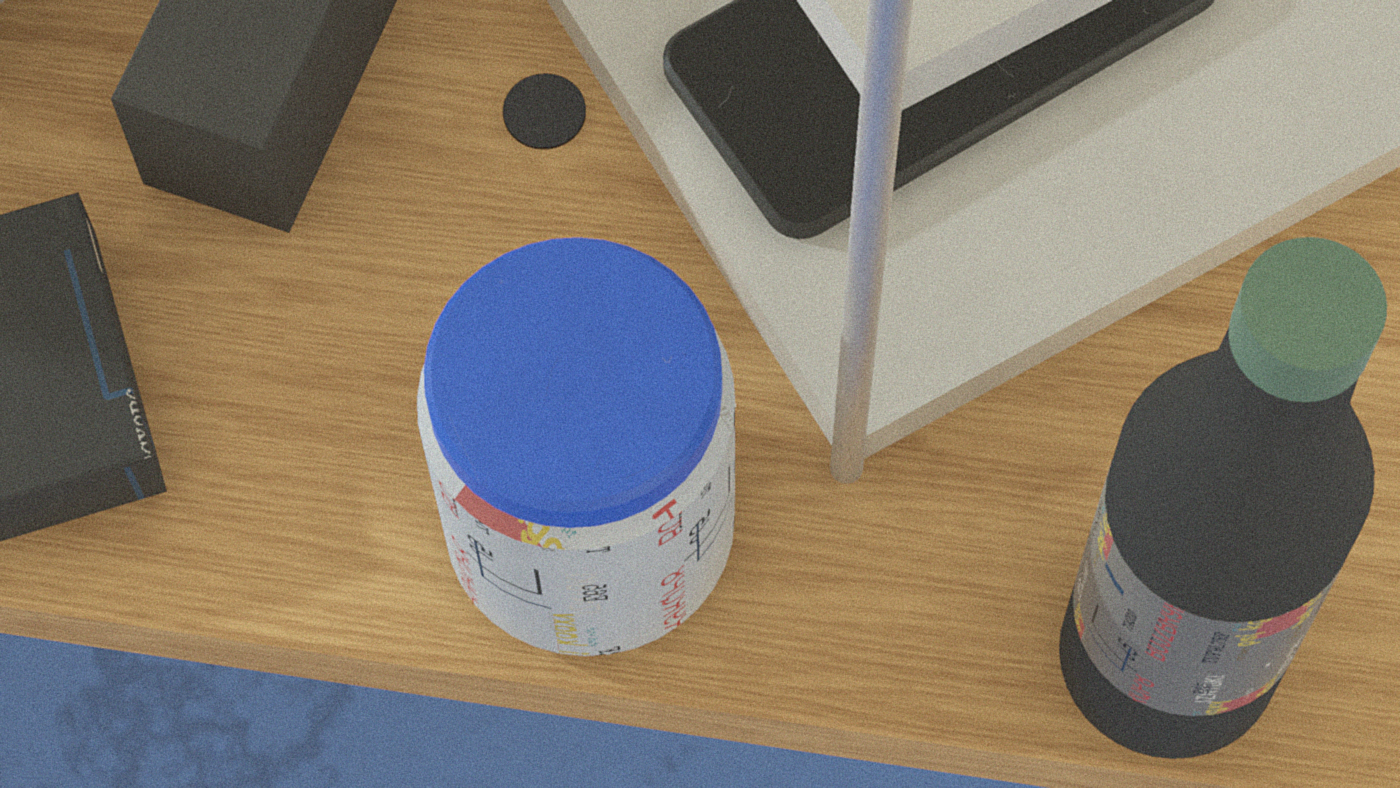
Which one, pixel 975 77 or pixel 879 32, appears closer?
pixel 879 32

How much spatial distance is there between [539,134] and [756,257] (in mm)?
80

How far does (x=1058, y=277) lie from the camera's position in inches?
34.81

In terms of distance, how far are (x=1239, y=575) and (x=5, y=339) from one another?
353mm

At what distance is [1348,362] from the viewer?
2.103 feet

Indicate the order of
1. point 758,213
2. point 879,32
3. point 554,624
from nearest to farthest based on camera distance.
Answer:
point 879,32, point 554,624, point 758,213

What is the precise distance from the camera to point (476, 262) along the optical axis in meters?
0.91

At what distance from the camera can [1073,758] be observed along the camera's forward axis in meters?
0.85

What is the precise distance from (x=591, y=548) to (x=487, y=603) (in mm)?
76

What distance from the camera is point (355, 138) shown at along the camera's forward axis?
3.026ft

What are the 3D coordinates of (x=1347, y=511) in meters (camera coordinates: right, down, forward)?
(0.147, 0.027, 0.714)

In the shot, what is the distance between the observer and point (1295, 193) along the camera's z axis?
0.89 metres

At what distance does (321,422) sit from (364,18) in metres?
0.12

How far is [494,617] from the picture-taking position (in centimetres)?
85.2

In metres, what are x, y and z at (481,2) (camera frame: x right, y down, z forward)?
(-0.065, -0.117, 0.940)

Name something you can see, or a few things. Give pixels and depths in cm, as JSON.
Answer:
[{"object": "jar", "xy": [581, 445], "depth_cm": 76.6}, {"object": "bottle", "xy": [1228, 511], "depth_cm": 70.3}]

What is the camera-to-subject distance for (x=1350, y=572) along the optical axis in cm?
86.8
